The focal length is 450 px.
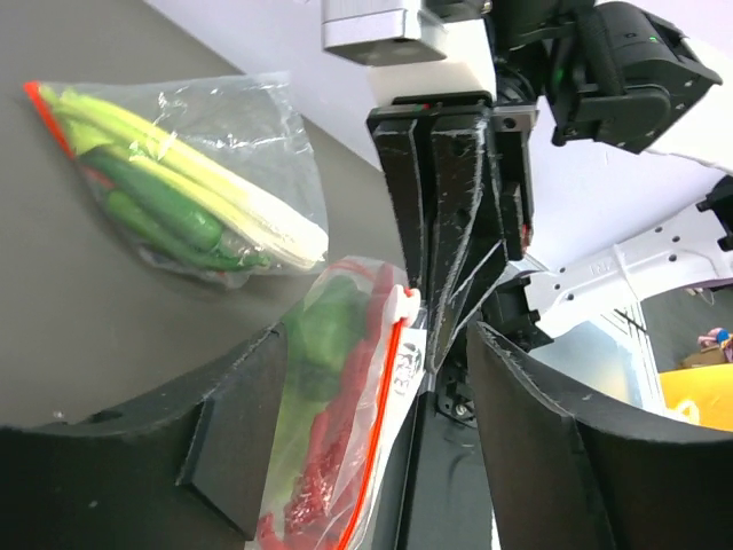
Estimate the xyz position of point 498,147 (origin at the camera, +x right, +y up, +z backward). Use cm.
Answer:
(6.1, 6.2, -21.7)

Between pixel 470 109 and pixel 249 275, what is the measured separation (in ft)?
1.081

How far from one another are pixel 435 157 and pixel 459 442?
0.446m

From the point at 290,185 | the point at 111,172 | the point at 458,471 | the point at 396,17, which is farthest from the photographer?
the point at 458,471

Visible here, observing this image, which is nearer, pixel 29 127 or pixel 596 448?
pixel 596 448

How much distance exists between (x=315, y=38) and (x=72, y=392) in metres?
0.552

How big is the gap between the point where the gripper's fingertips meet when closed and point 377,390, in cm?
7.0

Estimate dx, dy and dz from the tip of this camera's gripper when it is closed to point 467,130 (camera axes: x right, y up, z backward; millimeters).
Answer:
(39, 80, -38)

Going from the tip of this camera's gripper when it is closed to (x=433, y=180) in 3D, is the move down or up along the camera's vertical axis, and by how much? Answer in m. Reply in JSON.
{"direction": "up", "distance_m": 0.066}

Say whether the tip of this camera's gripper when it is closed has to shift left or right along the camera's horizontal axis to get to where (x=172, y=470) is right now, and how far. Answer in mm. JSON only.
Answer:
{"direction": "left", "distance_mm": 32}

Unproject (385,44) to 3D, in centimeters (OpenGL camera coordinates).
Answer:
(0.5, 8.8, -16.9)

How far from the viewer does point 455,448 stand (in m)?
0.546

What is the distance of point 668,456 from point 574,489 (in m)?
0.026

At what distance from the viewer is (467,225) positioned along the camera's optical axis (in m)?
0.211

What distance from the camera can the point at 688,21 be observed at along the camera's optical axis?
1.692 feet

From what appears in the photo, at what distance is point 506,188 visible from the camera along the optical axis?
229 mm

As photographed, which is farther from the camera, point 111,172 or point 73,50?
point 73,50

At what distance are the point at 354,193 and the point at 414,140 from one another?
48.0 centimetres

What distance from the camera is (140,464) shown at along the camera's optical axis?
60 millimetres

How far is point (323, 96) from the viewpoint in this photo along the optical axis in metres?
0.713

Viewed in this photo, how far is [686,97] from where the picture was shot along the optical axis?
0.253 metres

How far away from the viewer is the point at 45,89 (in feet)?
1.404

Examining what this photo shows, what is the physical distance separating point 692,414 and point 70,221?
1.729 meters

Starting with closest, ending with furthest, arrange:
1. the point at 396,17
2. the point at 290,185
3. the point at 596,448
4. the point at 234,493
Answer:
1. the point at 596,448
2. the point at 234,493
3. the point at 396,17
4. the point at 290,185

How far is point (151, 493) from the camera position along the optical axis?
6.3 cm

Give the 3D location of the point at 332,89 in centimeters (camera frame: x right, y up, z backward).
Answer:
(-6.3, 29.2, -70.2)

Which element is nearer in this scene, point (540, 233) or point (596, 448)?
point (596, 448)
